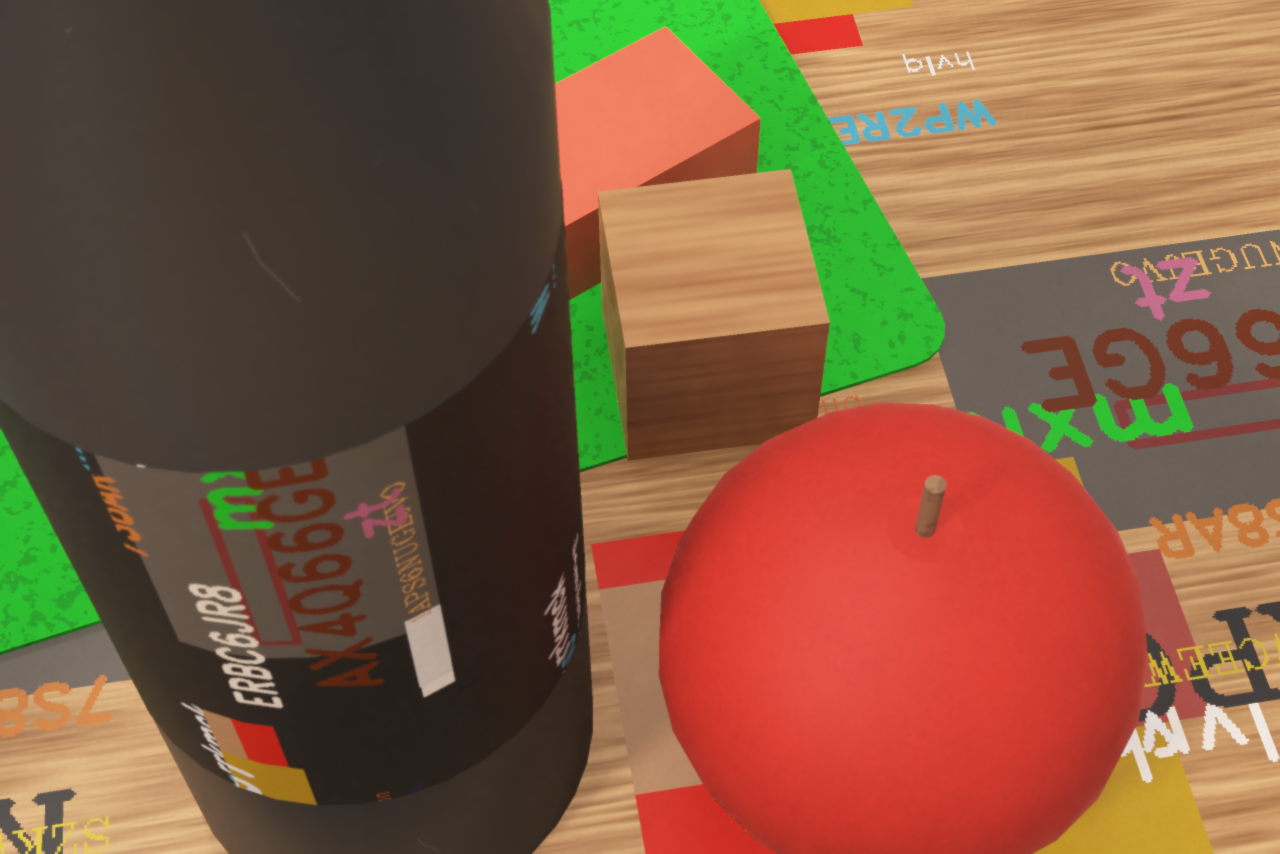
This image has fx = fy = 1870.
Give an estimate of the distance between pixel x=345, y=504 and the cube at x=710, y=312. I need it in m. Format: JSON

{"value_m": 0.115}

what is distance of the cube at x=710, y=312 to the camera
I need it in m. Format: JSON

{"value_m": 0.278}

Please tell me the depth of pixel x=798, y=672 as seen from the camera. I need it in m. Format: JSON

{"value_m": 0.222}

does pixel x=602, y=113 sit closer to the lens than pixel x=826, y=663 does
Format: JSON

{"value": false}

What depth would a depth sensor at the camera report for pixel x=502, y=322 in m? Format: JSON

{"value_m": 0.168}

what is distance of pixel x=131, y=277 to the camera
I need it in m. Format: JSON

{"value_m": 0.143}

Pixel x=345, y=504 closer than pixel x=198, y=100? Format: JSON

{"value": false}

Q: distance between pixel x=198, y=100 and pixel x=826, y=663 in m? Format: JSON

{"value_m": 0.114}

